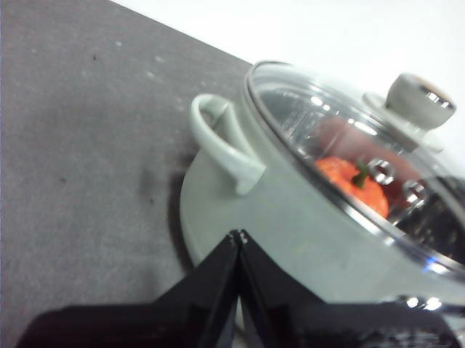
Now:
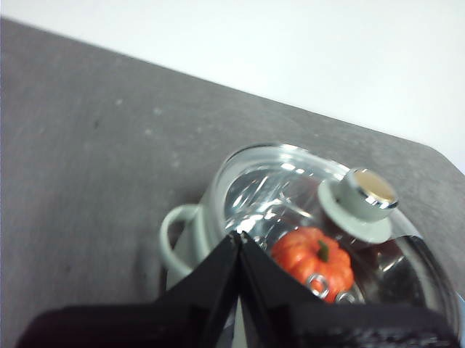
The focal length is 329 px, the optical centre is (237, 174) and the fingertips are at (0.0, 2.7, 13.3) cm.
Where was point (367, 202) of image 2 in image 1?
[429, 98]
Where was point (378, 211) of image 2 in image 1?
[438, 110]
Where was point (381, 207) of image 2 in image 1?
[442, 106]
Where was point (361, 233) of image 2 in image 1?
[417, 137]
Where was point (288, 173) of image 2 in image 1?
[316, 108]
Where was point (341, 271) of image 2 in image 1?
[377, 199]
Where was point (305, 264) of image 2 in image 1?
[342, 185]
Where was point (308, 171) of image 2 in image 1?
[334, 108]
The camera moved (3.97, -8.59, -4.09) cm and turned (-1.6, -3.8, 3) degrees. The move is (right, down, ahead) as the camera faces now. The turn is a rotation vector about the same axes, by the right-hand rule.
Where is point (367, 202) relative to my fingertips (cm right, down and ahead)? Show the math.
Same point in image 1: (429, 98)
Lens distortion: small
Without the rotation = (429, 98) rotated by (1.6, 3.8, -3) degrees = (456, 74)
Shift in y = 74 - 202 = -128 px
Pixels from centre = 74 - 174 = -100 px
Depth = (focal length * move down - pixels from centre * move ahead) / shift = (329 * (-8.59) - (-100) * (-4.09)) / (-128) = (-2826.11 - 409) / (-128) = -3235.11 / (-128) = 25.3 cm
Right of the camera = (x - centre x) * depth / focal length = (367 - 237) * 25.3 / 329 = 10.0 cm
Down from the camera = (y - centre y) * depth / focal length = (202 - 174) * 25.3 / 329 = 2.2 cm
Offset = (right, down, depth) - fingertips = (10.0, 2.2, 25.3) - (0.0, 2.7, 13.3) = (10.0, -0.5, 12.0) cm
Between the fingers? no
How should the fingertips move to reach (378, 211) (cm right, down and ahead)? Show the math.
Same point in image 1: (438, 110)
Lens distortion: small
Without the rotation = (438, 110) rotated by (1.6, 3.8, -3) degrees = (467, 86)
Shift in y = 86 - 211 = -125 px
Pixels from centre = 86 - 174 = -88 px
Depth = (focal length * move down - pixels from centre * move ahead) / shift = (329 * (-8.59) - (-88) * (-4.09)) / (-125) = (-2826.11 - 359.92) / (-125) = -3186.03 / (-125) = 25.5 cm
Right of the camera = (x - centre x) * depth / focal length = (378 - 237) * 25.5 / 329 = 10.9 cm
Down from the camera = (y - centre y) * depth / focal length = (211 - 174) * 25.5 / 329 = 2.9 cm
Offset = (right, down, depth) - fingertips = (10.9, 2.9, 25.5) - (0.0, 2.7, 13.3) = (10.9, 0.2, 12.2) cm
Between the fingers? no
